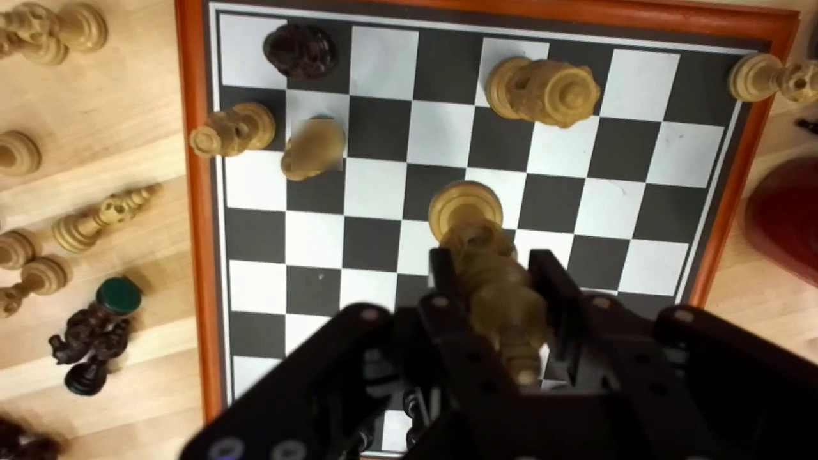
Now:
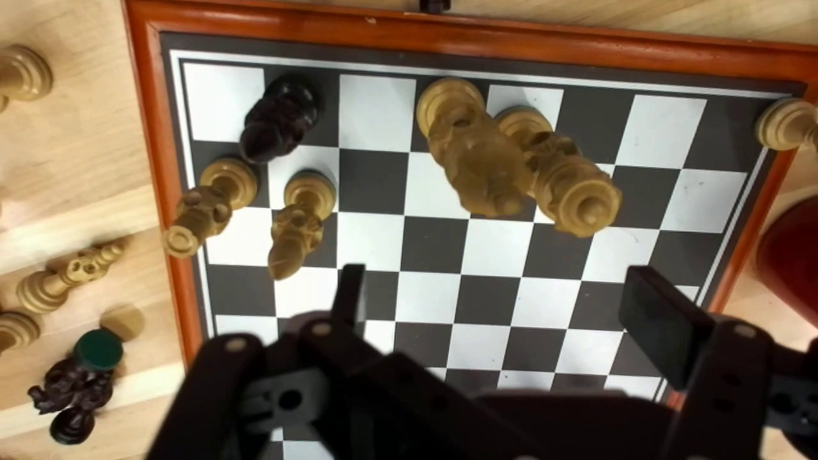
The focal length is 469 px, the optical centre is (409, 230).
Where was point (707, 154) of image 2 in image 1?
[684, 107]
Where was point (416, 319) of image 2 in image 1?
[417, 271]
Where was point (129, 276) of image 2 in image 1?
[154, 224]
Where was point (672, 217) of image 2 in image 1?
[657, 170]
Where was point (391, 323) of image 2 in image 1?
[392, 275]
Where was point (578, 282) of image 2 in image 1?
[570, 236]
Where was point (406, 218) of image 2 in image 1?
[409, 166]
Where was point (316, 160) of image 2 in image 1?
[328, 107]
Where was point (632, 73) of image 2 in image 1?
[610, 29]
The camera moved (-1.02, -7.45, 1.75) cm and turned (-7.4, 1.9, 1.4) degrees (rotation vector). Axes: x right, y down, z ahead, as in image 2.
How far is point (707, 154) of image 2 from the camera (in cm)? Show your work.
Same point in image 1: (684, 107)
Lens distortion: small
Without the rotation = (684, 107) rotated by (7.4, -1.9, -1.4) degrees = (671, 36)
Disparity in y = 36 − 154 = -118 px
Pixels from centre = 36 − 230 = -194 px
Depth = (focal length × move down − pixels from centre × move ahead) ÷ disparity = (469 × (-7.45) − (-194) × 1.75) ÷ (-118) = (-3494.05 − (-339.5)) ÷ (-118) = -3154.55 ÷ (-118) = 26.7 cm
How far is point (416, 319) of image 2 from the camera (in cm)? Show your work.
Same point in image 1: (417, 271)
Lens distortion: small
Without the rotation = (417, 271) rotated by (7.4, -1.9, -1.4) degrees = (402, 210)
Disparity in y = 210 − 319 = -109 px
Pixels from centre = 210 − 230 = -20 px
Depth = (focal length × move down − pixels from centre × move ahead) ÷ disparity = (469 × (-7.45) − (-20) × 1.75) ÷ (-109) = (-3494.05 − (-35)) ÷ (-109) = -3459.05 ÷ (-109) = 31.7 cm
